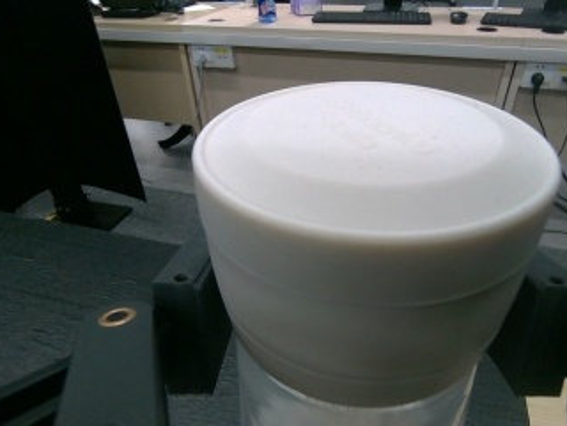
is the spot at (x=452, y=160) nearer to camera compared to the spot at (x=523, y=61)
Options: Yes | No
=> Yes
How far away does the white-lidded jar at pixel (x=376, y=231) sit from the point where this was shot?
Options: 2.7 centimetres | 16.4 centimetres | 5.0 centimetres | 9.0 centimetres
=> 5.0 centimetres
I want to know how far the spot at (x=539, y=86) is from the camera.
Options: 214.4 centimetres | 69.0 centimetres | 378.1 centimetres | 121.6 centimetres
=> 121.6 centimetres
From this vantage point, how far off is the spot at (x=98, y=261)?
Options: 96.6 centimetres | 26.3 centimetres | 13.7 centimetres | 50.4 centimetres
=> 26.3 centimetres
